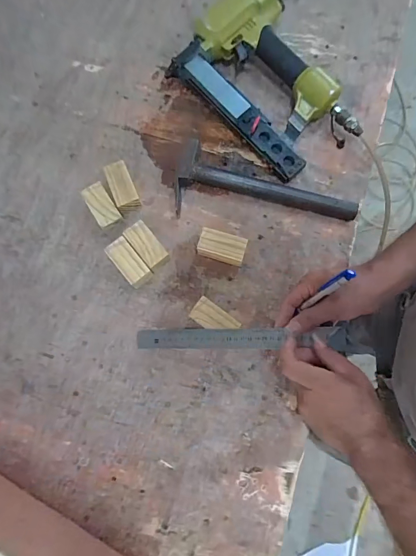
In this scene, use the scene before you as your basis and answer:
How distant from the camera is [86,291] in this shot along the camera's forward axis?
0.554 meters

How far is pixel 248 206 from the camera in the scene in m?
0.579

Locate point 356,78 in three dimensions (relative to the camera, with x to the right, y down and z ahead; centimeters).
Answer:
(26.0, -35.0, 61.5)

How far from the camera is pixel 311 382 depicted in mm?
369

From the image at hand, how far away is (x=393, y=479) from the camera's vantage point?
12.96 inches

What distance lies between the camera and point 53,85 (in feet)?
2.023

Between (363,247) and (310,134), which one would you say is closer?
(310,134)

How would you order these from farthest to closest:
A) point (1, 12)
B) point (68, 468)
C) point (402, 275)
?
point (1, 12)
point (68, 468)
point (402, 275)

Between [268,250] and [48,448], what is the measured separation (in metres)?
0.442

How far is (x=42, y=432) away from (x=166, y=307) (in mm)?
254

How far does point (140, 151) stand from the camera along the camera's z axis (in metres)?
0.594

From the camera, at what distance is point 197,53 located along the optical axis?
1.918ft

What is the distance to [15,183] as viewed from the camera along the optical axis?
58.1 centimetres

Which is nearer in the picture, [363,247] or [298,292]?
[298,292]

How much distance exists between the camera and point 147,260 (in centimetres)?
52.5

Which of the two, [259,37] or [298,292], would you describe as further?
[259,37]

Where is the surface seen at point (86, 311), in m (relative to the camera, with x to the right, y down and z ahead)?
(-0.190, 0.052, 0.548)

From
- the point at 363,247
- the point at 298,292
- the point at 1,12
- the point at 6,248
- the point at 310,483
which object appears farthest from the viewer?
the point at 363,247

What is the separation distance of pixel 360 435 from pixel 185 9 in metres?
0.731

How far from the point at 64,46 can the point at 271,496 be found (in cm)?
80.5

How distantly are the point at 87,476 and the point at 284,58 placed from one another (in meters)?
0.728

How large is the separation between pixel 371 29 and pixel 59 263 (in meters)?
0.694

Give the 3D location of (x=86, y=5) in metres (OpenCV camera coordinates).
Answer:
(-0.227, -0.507, 0.650)
